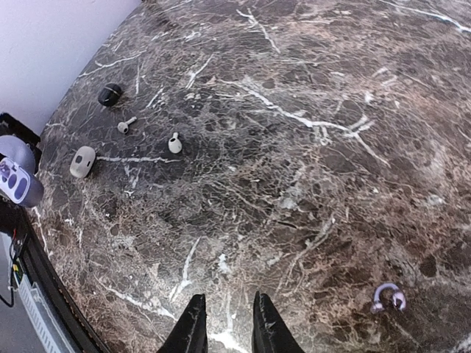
Query: If this photo were rotated 180 degrees, which side would the white earbud @ (x=123, y=126) be on, right or left?
Result: right
Query: Would the white earbud @ (x=123, y=126) survive a crop that discards the right half of the image?
Result: yes
